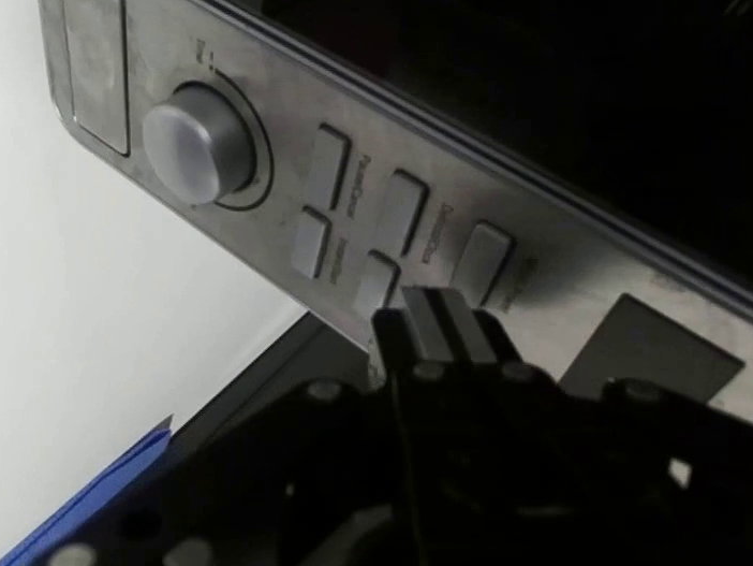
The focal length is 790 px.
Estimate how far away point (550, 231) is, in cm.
14.9
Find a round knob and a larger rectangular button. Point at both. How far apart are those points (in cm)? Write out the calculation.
Round knob: pixel (196, 139), depth ≈ 19.0 cm
Larger rectangular button: pixel (407, 192), depth ≈ 16.7 cm
Difference in the image plane ≈ 5.0 cm
Depth difference = 19.0 - 16.7 = 2.3 cm
Total distance = √(difference in the image plane² + depth difference²) = √(5.0² + 2.3²) = 5.5 cm
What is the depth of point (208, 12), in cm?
17.9
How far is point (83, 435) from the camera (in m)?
0.418
